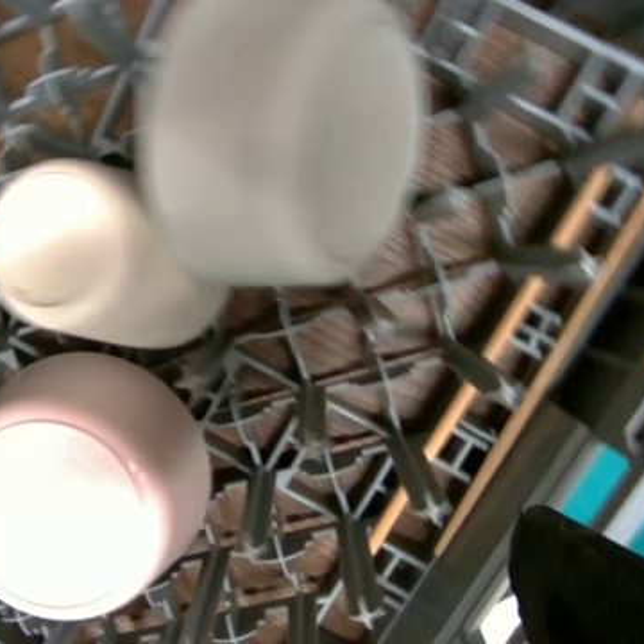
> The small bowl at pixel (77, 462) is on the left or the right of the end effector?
left
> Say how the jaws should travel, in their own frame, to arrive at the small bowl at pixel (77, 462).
left by 6.2 cm; down by 7.7 cm; forward by 11.0 cm
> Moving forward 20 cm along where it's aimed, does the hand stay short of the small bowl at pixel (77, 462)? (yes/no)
no
